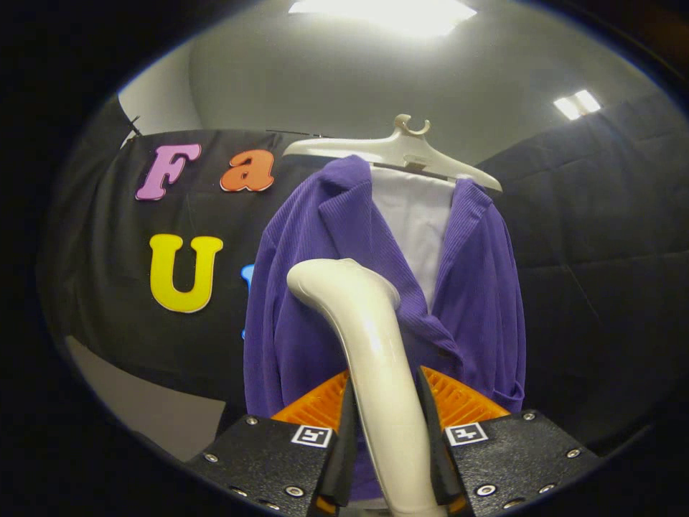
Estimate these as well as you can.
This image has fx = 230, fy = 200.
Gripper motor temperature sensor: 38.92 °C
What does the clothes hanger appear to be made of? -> Plastic
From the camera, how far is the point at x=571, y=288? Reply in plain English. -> The distance between the lens and the point at x=571, y=288 is 444mm.
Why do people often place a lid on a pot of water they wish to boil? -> A lid traps heat, so the water boils sooner.
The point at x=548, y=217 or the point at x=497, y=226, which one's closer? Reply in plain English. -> Of the point at x=497, y=226 and the point at x=548, y=217, the shallower in depth is the point at x=497, y=226.
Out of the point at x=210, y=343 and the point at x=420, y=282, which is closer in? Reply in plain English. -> For the point at x=210, y=343 versus the point at x=420, y=282, closer to the camera is the point at x=420, y=282.
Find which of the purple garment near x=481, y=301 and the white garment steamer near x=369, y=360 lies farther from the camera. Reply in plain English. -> Measured from the camera, the farther of the purple garment near x=481, y=301 and the white garment steamer near x=369, y=360 is the purple garment.
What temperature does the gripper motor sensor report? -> 38.92 °C
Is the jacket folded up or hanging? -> The jacket is hanging.
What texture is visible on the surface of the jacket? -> Fine ridges, like corduroy
